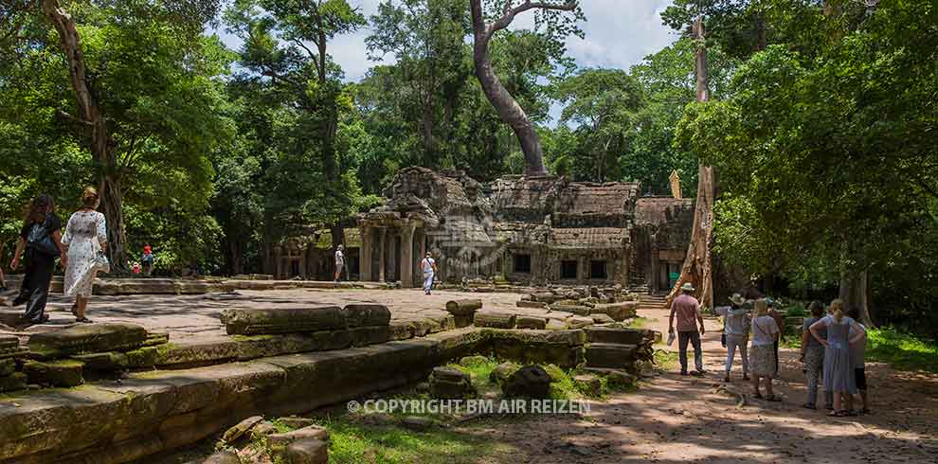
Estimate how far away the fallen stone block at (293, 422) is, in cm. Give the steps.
Edge pixels: (277, 422), (314, 422)
Physical span ~ 31.9 cm
Apparent span = 314 - 277 = 37 px
Focal length ~ 630 px
Distance from the camera = focal length * physical span / apparent span = 630 * 31.9 / 37 = 543.2 cm
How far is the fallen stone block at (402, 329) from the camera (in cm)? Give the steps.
Edge pixels: (389, 328), (416, 328)
Physical span ~ 35.1 cm
Apparent span = 416 - 389 = 27 px
Distance from the camera = focal length * physical span / apparent span = 630 * 35.1 / 27 = 819.0 cm
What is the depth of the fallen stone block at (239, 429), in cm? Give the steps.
Edge pixels: (223, 441), (258, 415)
Physical span ~ 33.9 cm
Apparent span = sqrt((258 - 223)**2 + (441 - 415)**2) = 44 px
Distance from the camera = focal length * physical span / apparent span = 630 * 33.9 / 44 = 485.4 cm
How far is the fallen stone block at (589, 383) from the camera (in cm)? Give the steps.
Edge pixels: (575, 385), (603, 385)
Physical span ~ 35.7 cm
Apparent span = 603 - 575 = 28 px
Distance from the camera = focal length * physical span / apparent span = 630 * 35.7 / 28 = 803.2 cm
